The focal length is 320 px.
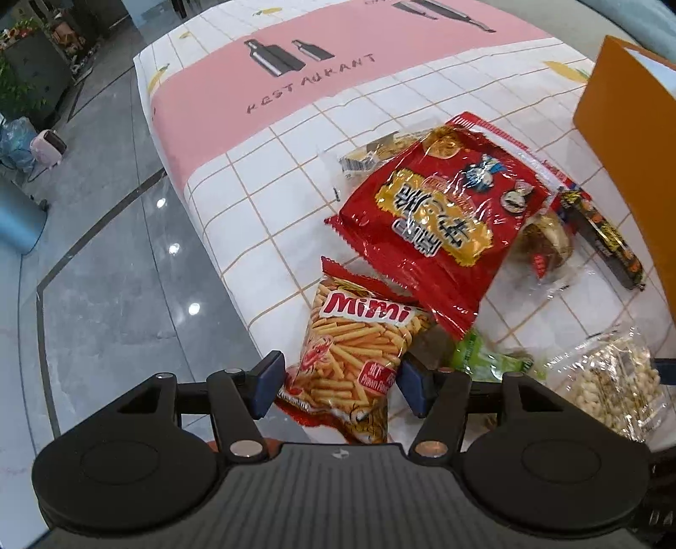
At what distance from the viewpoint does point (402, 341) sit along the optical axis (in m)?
0.142

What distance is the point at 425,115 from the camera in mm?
253

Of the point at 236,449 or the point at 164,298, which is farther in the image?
the point at 164,298

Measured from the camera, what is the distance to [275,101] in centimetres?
29.0

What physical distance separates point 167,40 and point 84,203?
801mm

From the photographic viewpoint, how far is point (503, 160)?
0.536 ft

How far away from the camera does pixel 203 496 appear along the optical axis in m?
0.044

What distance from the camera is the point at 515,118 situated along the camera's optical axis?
9.49 inches

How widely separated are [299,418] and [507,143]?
0.250m

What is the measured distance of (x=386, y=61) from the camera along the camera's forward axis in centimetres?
29.6

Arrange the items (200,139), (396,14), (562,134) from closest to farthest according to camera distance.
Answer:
(562,134)
(200,139)
(396,14)

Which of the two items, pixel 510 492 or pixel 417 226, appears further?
pixel 417 226

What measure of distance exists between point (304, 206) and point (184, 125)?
22.0cm

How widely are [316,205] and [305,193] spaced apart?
0.016 meters

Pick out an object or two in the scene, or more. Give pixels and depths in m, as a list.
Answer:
- Mimi prawn-stick bag (355, 351): 0.142 m

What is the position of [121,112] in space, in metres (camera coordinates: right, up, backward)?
(-1.154, 0.897, -1.178)

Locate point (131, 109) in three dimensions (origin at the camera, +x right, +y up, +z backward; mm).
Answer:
(-1063, 888, -1161)

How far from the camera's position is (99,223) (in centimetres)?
86.4
